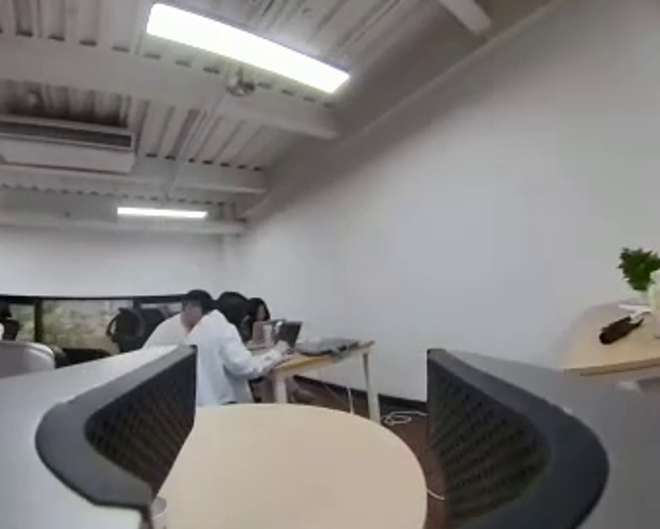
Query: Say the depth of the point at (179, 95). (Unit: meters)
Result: 1.857 m or so.
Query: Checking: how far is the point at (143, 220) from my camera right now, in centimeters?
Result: Its depth is about 422.5 cm.
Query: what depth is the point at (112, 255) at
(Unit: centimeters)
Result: The camera is 417.3 cm from the point at (112, 255).
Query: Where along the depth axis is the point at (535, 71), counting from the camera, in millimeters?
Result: Roughly 1514 mm.
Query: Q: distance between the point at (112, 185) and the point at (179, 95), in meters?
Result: roughly 2.803 m
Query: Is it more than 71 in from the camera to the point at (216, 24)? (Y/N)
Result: N.
